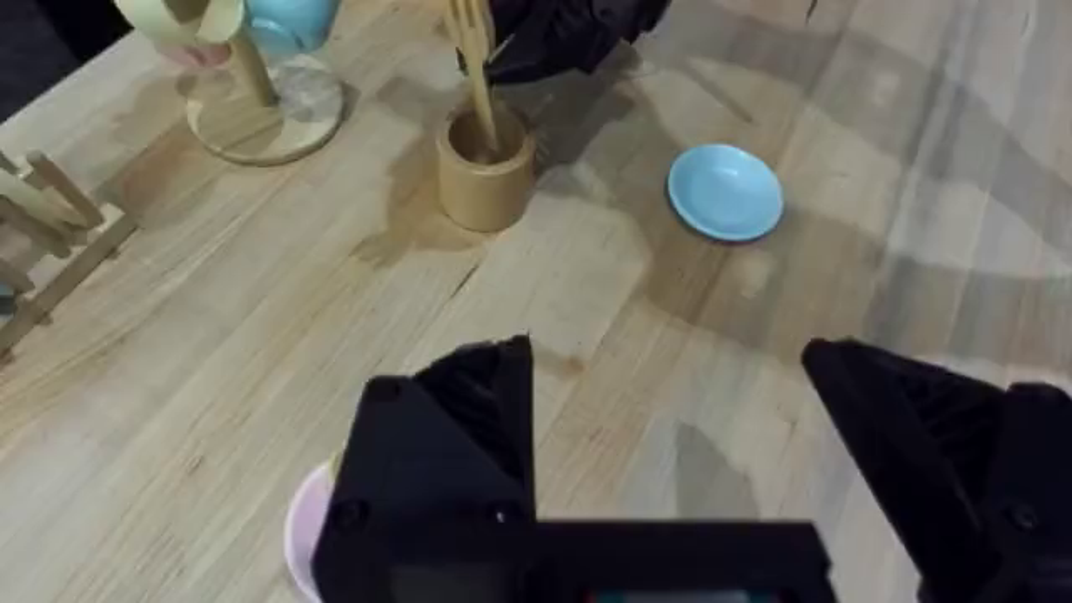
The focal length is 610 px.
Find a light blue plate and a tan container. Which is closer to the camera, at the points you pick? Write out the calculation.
Light blue plate: pixel (724, 186), depth ≈ 42.2 cm
Tan container: pixel (486, 186), depth ≈ 35.1 cm
Depths: 35.1 < 42.2
Closer to the camera: tan container
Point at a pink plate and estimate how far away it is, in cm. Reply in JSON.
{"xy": [307, 513], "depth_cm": 29.9}
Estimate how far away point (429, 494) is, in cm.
14.5
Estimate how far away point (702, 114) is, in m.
0.456
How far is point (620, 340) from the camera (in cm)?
36.6
